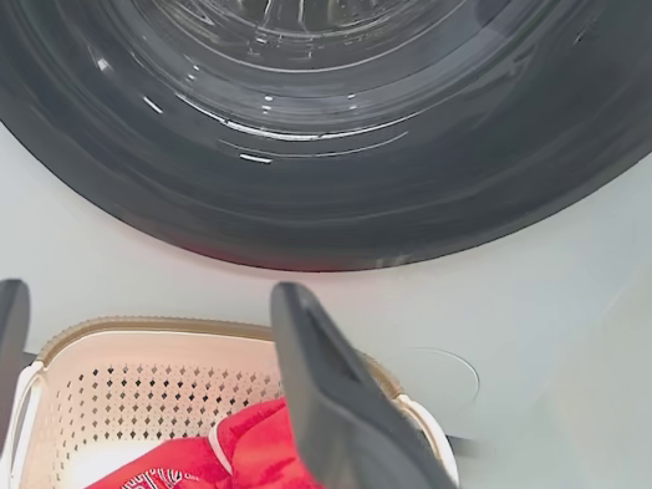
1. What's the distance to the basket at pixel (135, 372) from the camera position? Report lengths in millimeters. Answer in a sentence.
From the viewpoint of this photo, the basket at pixel (135, 372) is 427 mm away.
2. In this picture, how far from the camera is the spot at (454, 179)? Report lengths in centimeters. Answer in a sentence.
The spot at (454, 179) sits 36.1 cm from the camera.
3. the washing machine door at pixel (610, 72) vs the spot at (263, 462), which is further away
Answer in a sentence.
Of the two, the washing machine door at pixel (610, 72) and the spot at (263, 462), the farther is the spot at (263, 462).
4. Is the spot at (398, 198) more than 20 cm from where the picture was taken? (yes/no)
Yes.
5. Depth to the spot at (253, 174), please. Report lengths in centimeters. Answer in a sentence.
Measured from the camera, the spot at (253, 174) is 36.4 cm away.
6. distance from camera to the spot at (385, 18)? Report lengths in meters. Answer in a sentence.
The spot at (385, 18) has a depth from the camera of 0.360 m.
